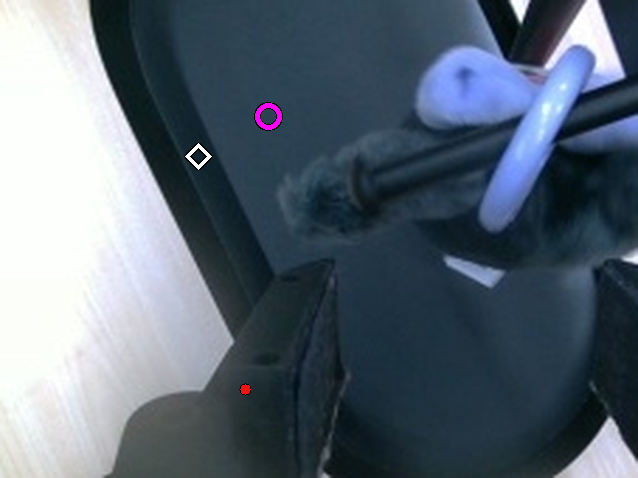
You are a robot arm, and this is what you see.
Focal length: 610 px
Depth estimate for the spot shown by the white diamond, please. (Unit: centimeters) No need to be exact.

~28 centimeters

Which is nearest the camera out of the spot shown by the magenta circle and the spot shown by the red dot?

the spot shown by the red dot

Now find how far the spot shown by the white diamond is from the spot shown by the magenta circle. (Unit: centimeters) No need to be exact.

~4 centimeters

